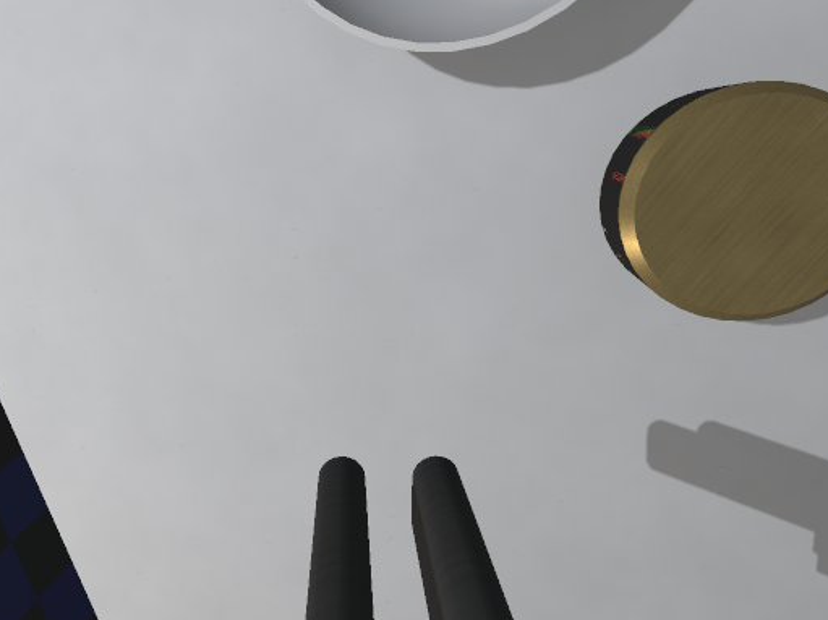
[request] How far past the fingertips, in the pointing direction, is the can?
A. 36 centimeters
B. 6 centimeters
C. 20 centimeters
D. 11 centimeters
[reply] B
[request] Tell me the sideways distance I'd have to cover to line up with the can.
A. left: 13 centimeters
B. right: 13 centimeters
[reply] B
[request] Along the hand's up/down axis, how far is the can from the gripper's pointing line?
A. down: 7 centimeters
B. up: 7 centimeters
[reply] B
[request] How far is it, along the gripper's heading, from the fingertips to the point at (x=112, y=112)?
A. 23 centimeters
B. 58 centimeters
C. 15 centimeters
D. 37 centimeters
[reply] C
